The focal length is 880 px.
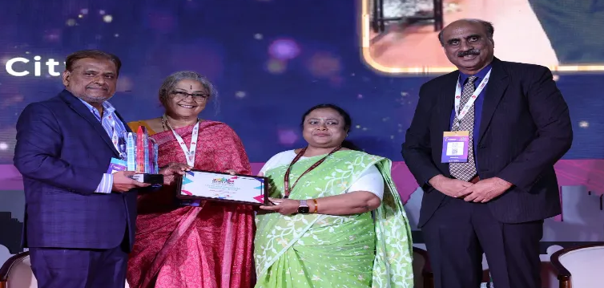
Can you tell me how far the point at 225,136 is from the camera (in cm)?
413

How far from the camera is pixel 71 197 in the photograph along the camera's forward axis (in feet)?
11.4

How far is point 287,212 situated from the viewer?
12.6 feet

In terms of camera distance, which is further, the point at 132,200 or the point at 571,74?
the point at 571,74

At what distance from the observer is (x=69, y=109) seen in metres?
3.58

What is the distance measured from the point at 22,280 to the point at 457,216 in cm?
243

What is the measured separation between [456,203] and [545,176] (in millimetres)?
397

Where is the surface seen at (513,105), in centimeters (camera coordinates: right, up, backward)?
(91, 16, -382)

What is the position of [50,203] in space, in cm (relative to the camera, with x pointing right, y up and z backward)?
(-101, -24, -347)

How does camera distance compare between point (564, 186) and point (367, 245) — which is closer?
point (367, 245)

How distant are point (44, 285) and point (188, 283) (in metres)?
0.68

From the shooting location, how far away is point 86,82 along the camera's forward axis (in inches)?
143

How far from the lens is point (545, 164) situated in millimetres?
3734

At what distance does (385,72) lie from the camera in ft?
17.1

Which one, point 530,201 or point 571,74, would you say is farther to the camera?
point 571,74

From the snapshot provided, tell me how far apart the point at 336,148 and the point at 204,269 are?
0.83 metres

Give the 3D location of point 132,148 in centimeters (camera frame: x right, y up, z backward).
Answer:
(-69, -2, -357)

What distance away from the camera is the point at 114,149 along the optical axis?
3630mm

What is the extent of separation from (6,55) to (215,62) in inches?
49.1

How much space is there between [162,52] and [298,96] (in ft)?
2.79

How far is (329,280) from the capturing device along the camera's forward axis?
3.83m
